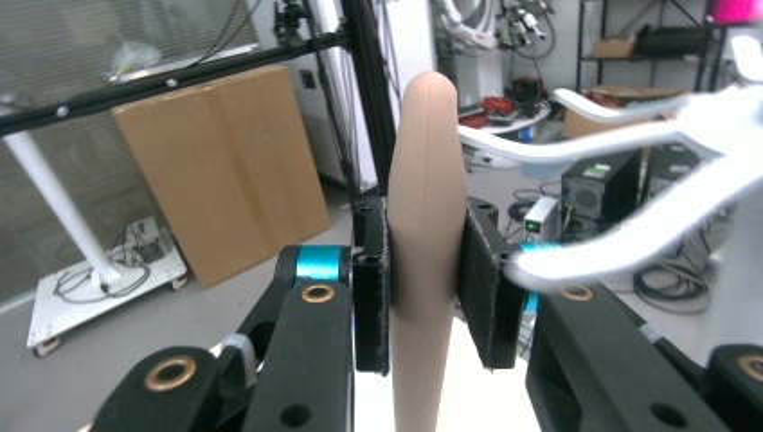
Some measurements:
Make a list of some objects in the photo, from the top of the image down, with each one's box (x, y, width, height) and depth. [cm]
1. brown cardboard box: [592, 36, 43, 23]; 254.3 cm
2. clear plastic bag: [112, 41, 50, 35]; 178.5 cm
3. brown cardboard box: [113, 67, 218, 221]; 180.0 cm
4. brown cardboard box: [563, 85, 123, 54]; 243.0 cm
5. black electronic box: [561, 149, 81, 92]; 145.4 cm
6. white power supply box: [524, 196, 37, 47]; 167.8 cm
7. white wheeled base stand: [27, 218, 160, 138]; 177.6 cm

